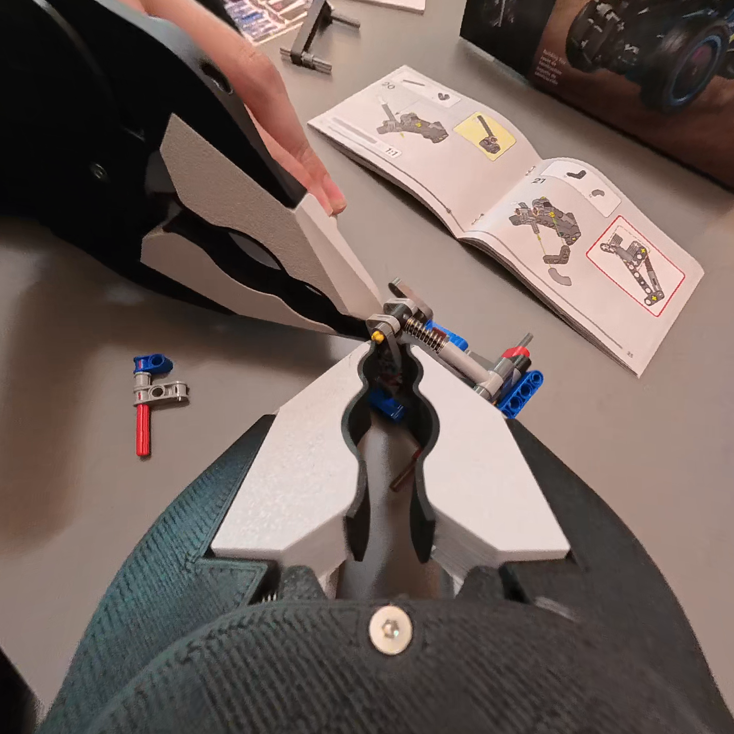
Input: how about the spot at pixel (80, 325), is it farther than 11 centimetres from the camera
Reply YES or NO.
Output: YES
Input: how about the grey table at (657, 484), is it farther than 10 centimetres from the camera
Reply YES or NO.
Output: YES
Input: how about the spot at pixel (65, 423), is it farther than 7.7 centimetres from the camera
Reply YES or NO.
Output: YES
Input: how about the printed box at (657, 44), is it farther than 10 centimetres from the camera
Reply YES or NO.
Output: YES
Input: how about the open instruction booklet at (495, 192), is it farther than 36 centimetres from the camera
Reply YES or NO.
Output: NO
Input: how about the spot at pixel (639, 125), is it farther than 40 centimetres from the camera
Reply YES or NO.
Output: NO
